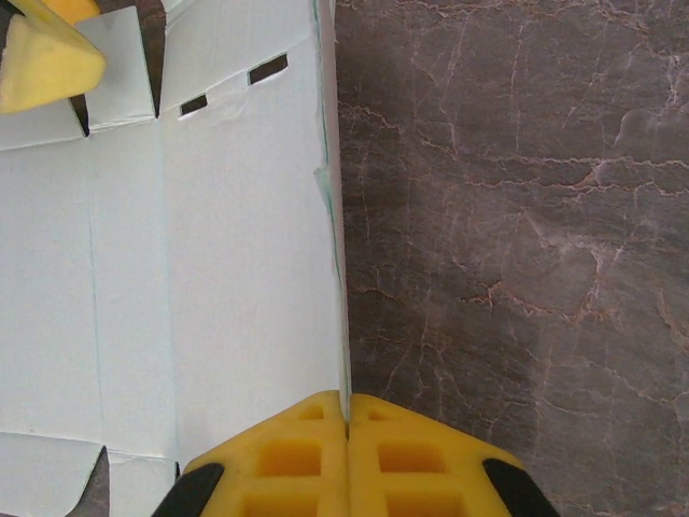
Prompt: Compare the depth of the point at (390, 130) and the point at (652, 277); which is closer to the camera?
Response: The point at (652, 277)

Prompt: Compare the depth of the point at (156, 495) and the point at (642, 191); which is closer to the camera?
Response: The point at (642, 191)

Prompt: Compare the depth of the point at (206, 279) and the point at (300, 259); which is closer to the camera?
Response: The point at (300, 259)

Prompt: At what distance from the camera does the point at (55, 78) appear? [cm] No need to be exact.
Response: 15 centimeters

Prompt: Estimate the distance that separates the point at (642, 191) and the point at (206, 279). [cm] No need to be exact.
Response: 16 centimeters

